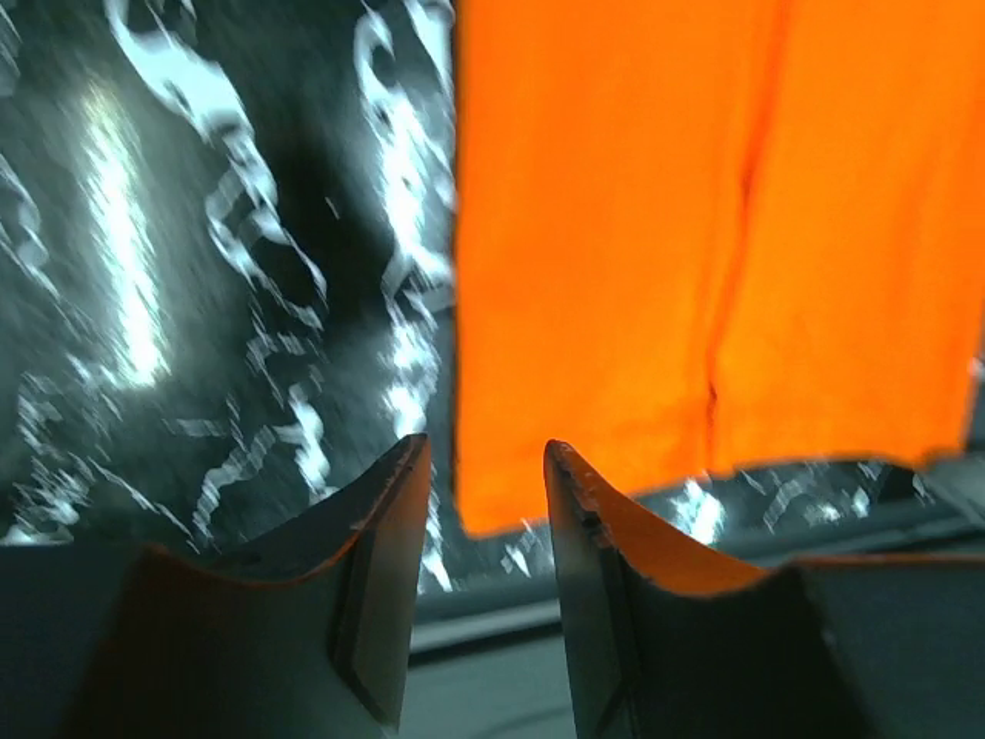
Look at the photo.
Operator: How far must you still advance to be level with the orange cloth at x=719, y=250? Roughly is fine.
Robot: That'd be 9 centimetres.
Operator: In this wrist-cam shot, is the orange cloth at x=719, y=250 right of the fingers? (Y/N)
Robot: Y
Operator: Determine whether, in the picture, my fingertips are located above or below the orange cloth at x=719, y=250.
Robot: In the picture, the fingertips are below the orange cloth at x=719, y=250.
